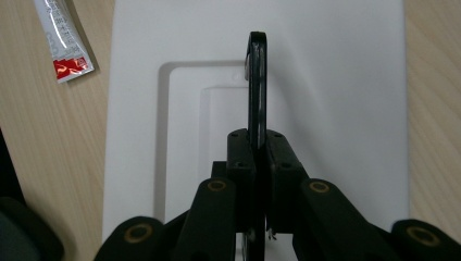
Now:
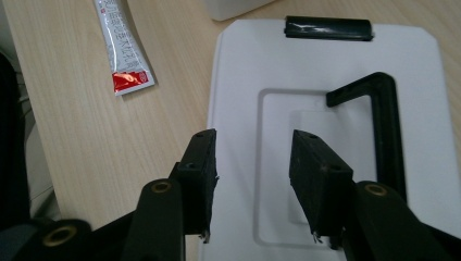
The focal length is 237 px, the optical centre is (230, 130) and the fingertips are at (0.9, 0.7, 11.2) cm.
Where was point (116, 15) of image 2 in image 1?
[50, 0]
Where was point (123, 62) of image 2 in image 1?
[61, 49]
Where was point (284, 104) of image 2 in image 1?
[194, 80]
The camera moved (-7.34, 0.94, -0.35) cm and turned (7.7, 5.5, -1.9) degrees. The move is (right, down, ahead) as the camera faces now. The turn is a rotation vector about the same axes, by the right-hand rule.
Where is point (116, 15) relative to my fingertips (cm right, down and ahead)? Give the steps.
Match in image 1: (50, 0)
Lens distortion: small
With the camera's turn undone = (50, 0) rotated by (-7.7, -5.5, 1.9) degrees = (29, 24)
Parallax in x = 29 − 116 = -87 px
Pixels from centre = 29 − 230 = -201 px
Depth = (focal length × move right − pixels from centre × move ahead) ÷ parallax = (237 × (-7.34) − (-201) × (-0.35)) ÷ (-87) = (-1739.58 − 70.35) ÷ (-87) = -1809.93 ÷ (-87) = 20.8 cm
Right of the camera = (x − centre x) × depth ÷ focal length = (116 − 230) × 20.8 ÷ 237 = -10.0 cm
Down from the camera = (y − centre y) × depth ÷ focal length = (15 − 130) × 20.8 ÷ 237 = -10.1 cm
Offset = (right, down, depth) − fingertips = (-10.0, -10.1, 20.8) − (0.9, 0.7, 11.2) = (-10.9, -10.8, 9.6) cm
Would closing now pinch that exact spot? no
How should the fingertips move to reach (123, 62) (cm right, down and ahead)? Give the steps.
Match in image 1: (61, 49)
Lens distortion: small
With the camera's turn undone = (61, 49) rotated by (-7.7, -5.5, 1.9) degrees = (34, 72)
Parallax in x = 34 − 123 = -89 px
Pixels from centre = 34 − 230 = -196 px
Depth = (focal length × move right − pixels from centre × move ahead) ÷ parallax = (237 × (-7.34) − (-196) × (-0.35)) ÷ (-89) = (-1739.58 − 68.6) ÷ (-89) = -1808.18 ÷ (-89) = 20.3 cm
Right of the camera = (x − centre x) × depth ÷ focal length = (123 − 230) × 20.3 ÷ 237 = -9.2 cm
Down from the camera = (y − centre y) × depth ÷ focal length = (62 − 130) × 20.3 ÷ 237 = -5.8 cm
Offset = (right, down, depth) − fingertips = (-9.2, -5.8, 20.3) − (0.9, 0.7, 11.2) = (-10.1, -6.5, 9.1) cm
Would closing now pinch that exact spot? no
